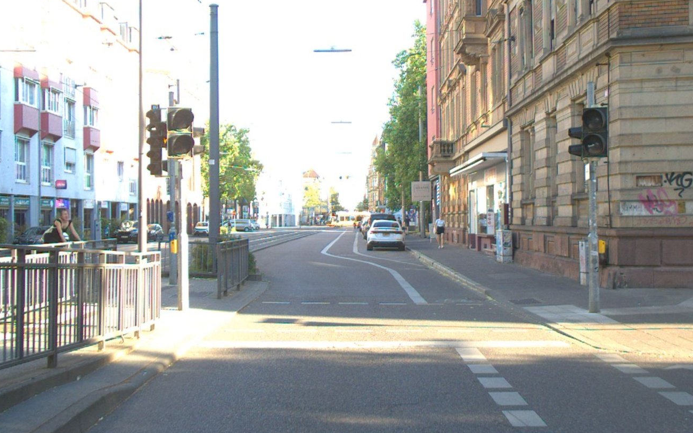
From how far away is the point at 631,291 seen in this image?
15954 millimetres

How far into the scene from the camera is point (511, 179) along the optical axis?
28743 millimetres

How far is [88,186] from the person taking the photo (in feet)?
212

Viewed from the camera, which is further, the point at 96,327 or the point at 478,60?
the point at 478,60

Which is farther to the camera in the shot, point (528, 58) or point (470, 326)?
point (528, 58)

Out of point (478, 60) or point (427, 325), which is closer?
point (427, 325)

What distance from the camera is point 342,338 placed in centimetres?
1063

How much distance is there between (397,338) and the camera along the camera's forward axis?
10583 millimetres

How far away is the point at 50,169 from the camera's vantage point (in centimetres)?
5631

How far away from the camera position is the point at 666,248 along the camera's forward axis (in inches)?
657

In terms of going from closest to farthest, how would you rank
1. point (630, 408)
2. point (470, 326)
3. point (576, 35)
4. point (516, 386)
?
point (630, 408)
point (516, 386)
point (470, 326)
point (576, 35)

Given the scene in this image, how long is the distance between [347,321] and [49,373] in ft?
19.7

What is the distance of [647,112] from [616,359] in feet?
30.4

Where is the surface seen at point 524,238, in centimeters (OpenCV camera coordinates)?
(561, 65, 2695)

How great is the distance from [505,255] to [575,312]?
14406 mm

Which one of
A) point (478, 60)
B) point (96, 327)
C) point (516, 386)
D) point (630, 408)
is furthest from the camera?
point (478, 60)

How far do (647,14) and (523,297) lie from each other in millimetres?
5943

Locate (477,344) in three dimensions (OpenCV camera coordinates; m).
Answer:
(1.52, 1.43, 10.02)

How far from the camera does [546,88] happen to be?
22651 millimetres

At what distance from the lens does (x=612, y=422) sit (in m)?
6.10

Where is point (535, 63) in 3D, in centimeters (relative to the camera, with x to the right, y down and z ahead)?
(549, -424, 2483)

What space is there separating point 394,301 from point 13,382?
9998mm

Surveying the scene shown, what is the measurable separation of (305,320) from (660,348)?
16.9 feet
